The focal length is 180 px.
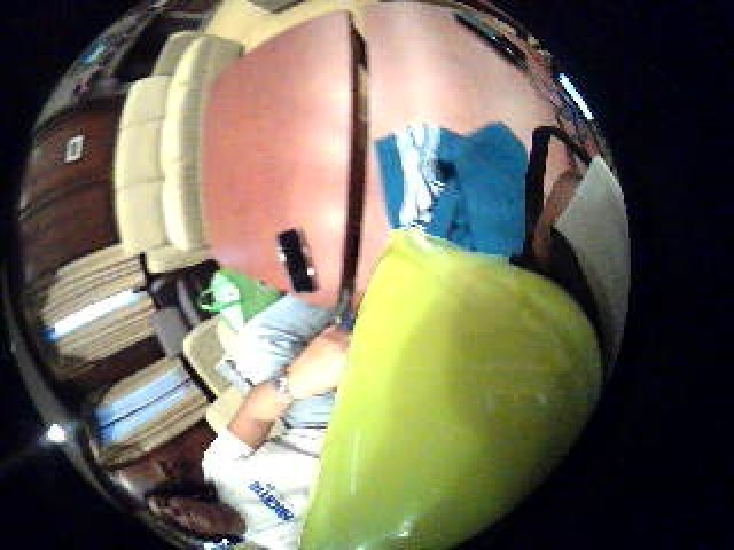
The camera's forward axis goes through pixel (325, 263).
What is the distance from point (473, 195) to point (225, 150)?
0.670 metres

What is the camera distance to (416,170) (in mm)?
205

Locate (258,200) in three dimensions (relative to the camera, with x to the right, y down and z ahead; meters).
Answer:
(-0.184, -0.172, 0.454)

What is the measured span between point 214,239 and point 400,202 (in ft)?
2.396

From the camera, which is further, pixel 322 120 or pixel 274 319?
pixel 274 319

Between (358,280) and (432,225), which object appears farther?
(358,280)

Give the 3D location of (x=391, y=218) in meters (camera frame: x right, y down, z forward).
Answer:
(0.099, -0.067, 0.255)

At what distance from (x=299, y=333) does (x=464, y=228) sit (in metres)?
0.410

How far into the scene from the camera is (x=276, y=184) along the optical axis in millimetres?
400

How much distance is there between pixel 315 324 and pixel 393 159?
413mm

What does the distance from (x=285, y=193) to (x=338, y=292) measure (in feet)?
0.846

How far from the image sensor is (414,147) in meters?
0.201

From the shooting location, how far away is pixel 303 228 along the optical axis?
39.2 cm

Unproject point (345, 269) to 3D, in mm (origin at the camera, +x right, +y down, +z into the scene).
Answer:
(42, 13, 378)

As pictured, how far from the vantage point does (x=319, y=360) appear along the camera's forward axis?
0.275 m

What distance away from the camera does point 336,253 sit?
1.196ft

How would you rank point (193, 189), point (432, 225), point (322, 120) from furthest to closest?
point (193, 189)
point (322, 120)
point (432, 225)

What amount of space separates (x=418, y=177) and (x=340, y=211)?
15.8 centimetres

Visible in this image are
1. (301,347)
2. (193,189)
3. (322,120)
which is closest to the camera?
(322,120)

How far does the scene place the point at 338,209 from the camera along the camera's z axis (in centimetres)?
33.2

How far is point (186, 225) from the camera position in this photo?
0.864 m

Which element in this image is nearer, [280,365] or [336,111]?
[336,111]

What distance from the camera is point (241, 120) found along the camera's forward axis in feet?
1.325
